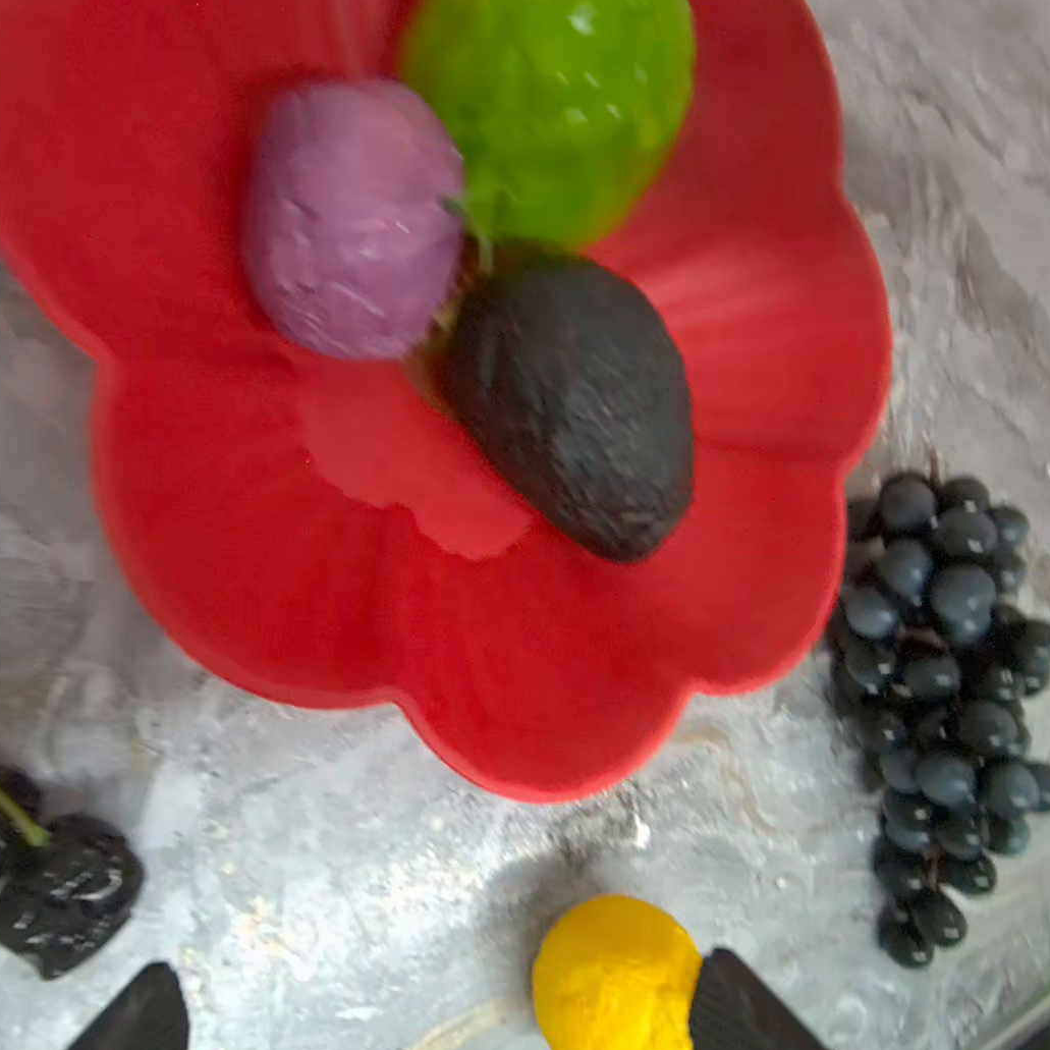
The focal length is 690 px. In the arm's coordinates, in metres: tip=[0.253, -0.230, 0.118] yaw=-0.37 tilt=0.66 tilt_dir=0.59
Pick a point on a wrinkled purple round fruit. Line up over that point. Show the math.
Wrinkled purple round fruit: at (351, 233)
Going straight down, the gripper lands at: (273, 821)
Offset right in the picture ≈ 0.005 m
Offset up in the picture ≈ 0.131 m
Picture right, in the arm's axes = (cos(yaw), sin(yaw)) = (cos(-0.37), sin(-0.37)) = (0.932, -0.362)
Picture up, in the arm's axes = (-sin(yaw), cos(yaw)) = (0.362, 0.932)
Move = offset right × picture right + offset up × picture up = 0.005 × (0.932, -0.362) + 0.131 × (0.362, 0.932) = (0.052, 0.120) m
New position = tip + move = (0.253, -0.230) + (0.052, 0.120) = (0.305, -0.110) m
Distance to move = √(0.052² + 0.120²) = 0.131 m
Lined up before the move (within 0.02 m)? 0.131 ≥ 0.02, so no
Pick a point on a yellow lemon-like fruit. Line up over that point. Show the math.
Yellow lemon-like fruit: at (616, 968)
Going straight down, the gripper lands at: (273, 821)
Offset right in the picture ≈ 0.090 m
Offset up in the picture ≈ -0.040 m
Picture right, in the arm's axes = (cos(yaw), sin(yaw)) = (cos(-0.37), sin(-0.37)) = (0.932, -0.362)
Picture up, in the arm's axes = (-sin(yaw), cos(yaw)) = (0.362, 0.932)
Move = offset right × picture right + offset up × picture up = 0.090 × (0.932, -0.362) + (-0.040) × (0.362, 0.932) = (0.069, -0.070) m
New position = tip + move = (0.253, -0.230) + (0.069, -0.070) = (0.322, -0.300) m
Distance to move = √(0.069² + (-0.070)²) = 0.098 m
Lined up before the move (within 0.02 m)? 0.098 ≥ 0.02, so no
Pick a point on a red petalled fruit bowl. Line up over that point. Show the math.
Red petalled fruit bowl: at (338, 560)
Going straight down, the gripper lands at: (273, 821)
Offset right in the picture ≈ 0.014 m
Offset up in the picture ≈ 0.067 m
Picture right, in the arm's axes = (cos(yaw), sin(yaw)) = (cos(-0.37), sin(-0.37)) = (0.932, -0.362)
Picture up, in the arm's axes = (-sin(yaw), cos(yaw)) = (0.362, 0.932)
Move = offset right × picture right + offset up × picture up = 0.014 × (0.932, -0.362) + 0.067 × (0.362, 0.932) = (0.037, 0.057) m
New position = tip + move = (0.253, -0.230) + (0.037, 0.057) = (0.290, -0.173) m
Distance to move = √(0.037² + 0.057²) = 0.068 m
Lined up before the move (within 0.02 m)? 0.068 ≥ 0.02, so no
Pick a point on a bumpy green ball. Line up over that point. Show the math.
Bumpy green ball: at (549, 63)
Going straight down, the gripper lands at: (273, 821)
Offset right in the picture ≈ 0.047 m
Offset up in the picture ≈ 0.171 m
Picture right, in the arm's axes = (cos(yaw), sin(yaw)) = (cos(-0.37), sin(-0.37)) = (0.932, -0.362)
Picture up, in the arm's axes = (-sin(yaw), cos(yaw)) = (0.362, 0.932)
Move = offset right × picture right + offset up × picture up = 0.047 × (0.932, -0.362) + 0.171 × (0.362, 0.932) = (0.106, 0.142) m
New position = tip + move = (0.253, -0.230) + (0.106, 0.142) = (0.359, -0.088) m
Distance to move = √(0.106² + 0.142²) = 0.177 m
Lined up before the move (within 0.02 m)? 0.177 ≥ 0.02, so no
